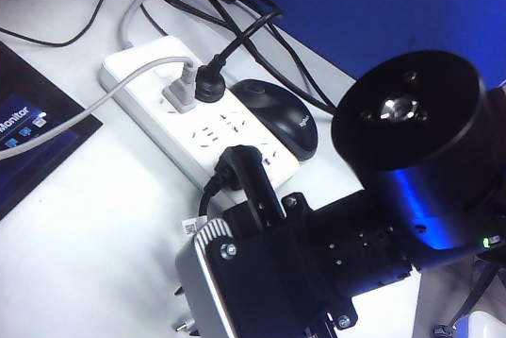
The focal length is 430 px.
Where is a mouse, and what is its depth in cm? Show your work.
Pixel: (275, 116)
Edge pixels: (249, 79), (315, 146)
Size in pixels = √((315 − 249)² + (146 − 79)²) = 94 px
True size ≈ 9.8 cm
Distance = focal length × true size ÷ size in pixels = 430 × 9.8 ÷ 94 = 44.8 cm
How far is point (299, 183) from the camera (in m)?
0.433
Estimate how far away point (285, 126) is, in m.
0.421
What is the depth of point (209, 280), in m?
0.177
